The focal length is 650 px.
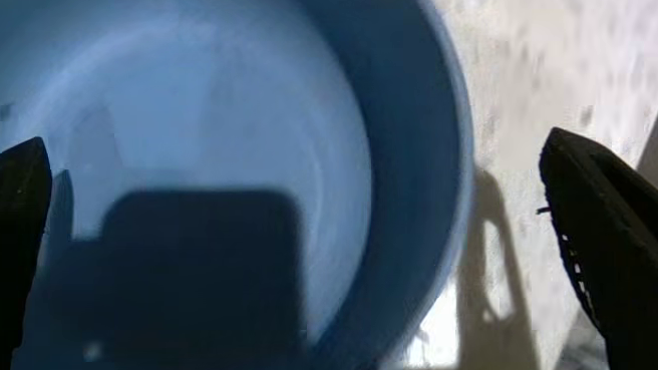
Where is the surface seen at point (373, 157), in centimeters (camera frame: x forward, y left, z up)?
(16.2, -1.0, 0.7)

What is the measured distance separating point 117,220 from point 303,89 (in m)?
0.059

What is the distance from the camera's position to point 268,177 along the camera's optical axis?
167 millimetres

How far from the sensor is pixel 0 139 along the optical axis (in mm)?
159

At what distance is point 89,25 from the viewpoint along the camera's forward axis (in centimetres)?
16.4

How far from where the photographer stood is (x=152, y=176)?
0.168m

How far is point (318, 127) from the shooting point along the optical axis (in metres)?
0.166

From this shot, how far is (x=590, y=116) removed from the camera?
6.81 inches

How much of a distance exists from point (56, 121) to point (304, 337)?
0.284ft

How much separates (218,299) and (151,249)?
2.2 cm

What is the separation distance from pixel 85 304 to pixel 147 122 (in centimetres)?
5.1

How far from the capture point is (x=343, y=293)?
16.2 centimetres

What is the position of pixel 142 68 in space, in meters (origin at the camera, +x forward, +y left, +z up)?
(0.170, 0.050, 0.031)

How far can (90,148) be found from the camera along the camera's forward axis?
0.168 metres

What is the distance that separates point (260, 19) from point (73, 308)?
0.089 meters

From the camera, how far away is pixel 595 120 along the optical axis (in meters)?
0.173

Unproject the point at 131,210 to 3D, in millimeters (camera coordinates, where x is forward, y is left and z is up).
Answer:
(167, 52, -7)

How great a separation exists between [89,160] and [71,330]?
0.148ft
